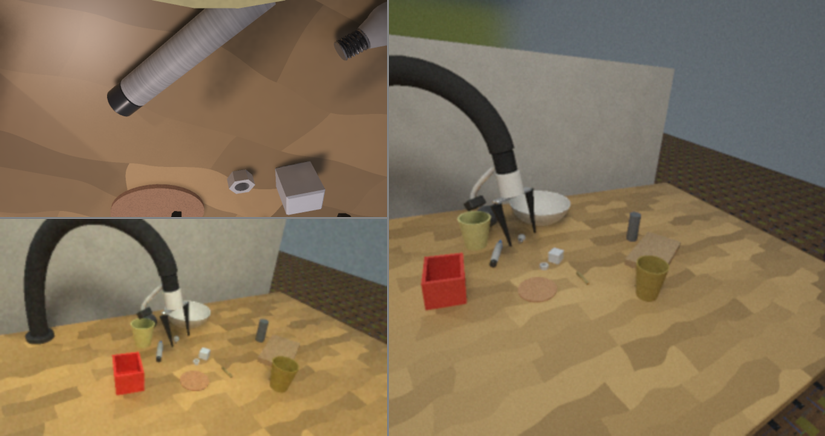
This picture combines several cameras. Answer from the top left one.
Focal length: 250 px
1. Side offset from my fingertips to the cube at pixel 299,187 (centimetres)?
Right by 4.9 centimetres
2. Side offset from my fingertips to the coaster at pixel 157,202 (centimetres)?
Left by 6.6 centimetres
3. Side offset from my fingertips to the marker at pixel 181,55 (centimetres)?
Left by 3.9 centimetres
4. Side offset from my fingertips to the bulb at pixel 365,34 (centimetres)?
Right by 5.1 centimetres
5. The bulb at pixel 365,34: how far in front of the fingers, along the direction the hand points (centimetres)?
3.8 centimetres
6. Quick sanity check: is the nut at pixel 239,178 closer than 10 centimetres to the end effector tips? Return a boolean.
True
